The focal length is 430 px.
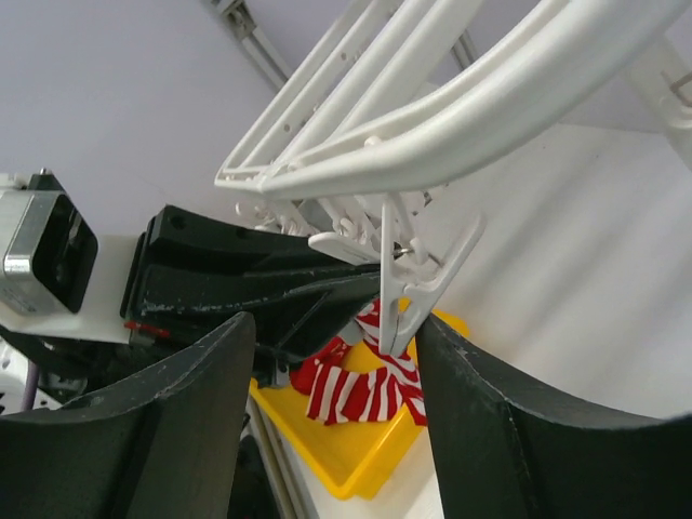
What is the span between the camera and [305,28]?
678 millimetres

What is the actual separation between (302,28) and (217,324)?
0.623 metres

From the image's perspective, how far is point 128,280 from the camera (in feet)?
0.660

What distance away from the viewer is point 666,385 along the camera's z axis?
0.396 m

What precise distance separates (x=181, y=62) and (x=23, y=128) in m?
0.234

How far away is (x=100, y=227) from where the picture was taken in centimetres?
66.6

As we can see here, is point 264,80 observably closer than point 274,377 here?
No

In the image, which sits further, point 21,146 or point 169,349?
point 21,146

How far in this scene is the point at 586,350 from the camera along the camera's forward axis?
0.461 m

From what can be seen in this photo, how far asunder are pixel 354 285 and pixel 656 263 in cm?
44.4

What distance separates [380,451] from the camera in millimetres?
468

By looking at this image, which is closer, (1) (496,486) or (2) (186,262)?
(1) (496,486)

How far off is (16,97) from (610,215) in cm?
81.2

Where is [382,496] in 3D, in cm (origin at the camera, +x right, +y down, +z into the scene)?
(4.2, 27.0, 48.6)

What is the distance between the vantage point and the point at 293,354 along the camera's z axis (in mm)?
234

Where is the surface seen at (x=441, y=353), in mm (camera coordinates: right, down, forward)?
(25, 24, 111)

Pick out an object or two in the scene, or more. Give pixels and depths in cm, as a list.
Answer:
- red-and-white striped fabric sock (362, 391): 59.3 cm

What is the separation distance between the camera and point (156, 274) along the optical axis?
19.1 cm
